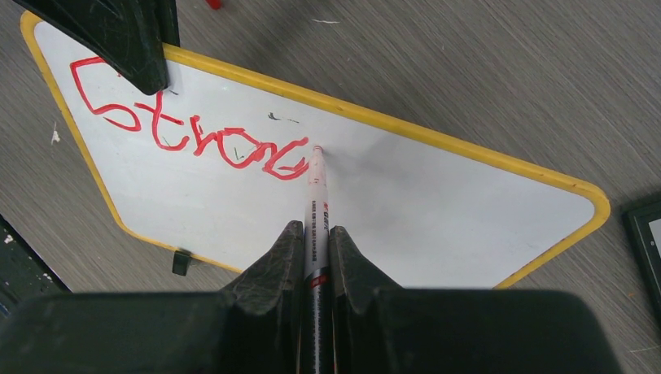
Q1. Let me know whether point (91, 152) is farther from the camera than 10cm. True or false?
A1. True.

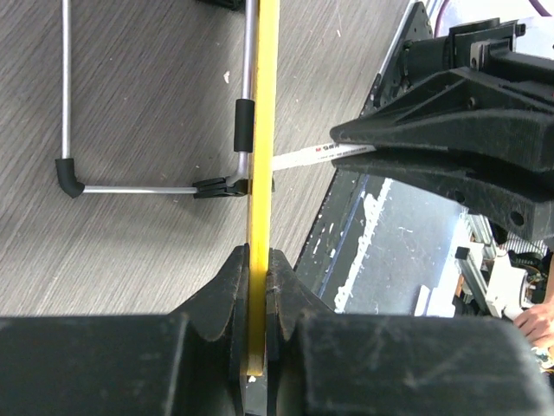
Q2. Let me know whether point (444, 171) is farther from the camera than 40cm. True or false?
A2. False.

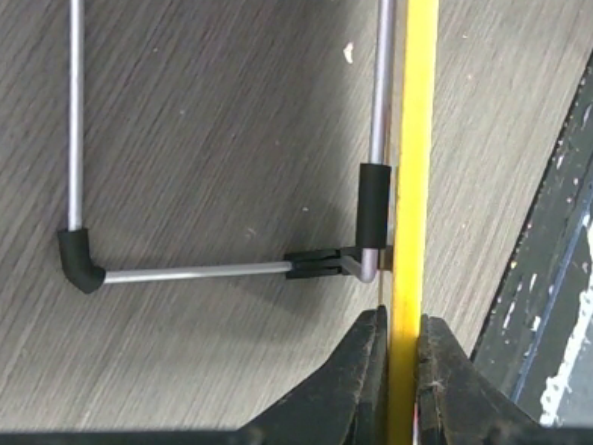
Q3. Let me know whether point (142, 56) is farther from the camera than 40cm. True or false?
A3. False.

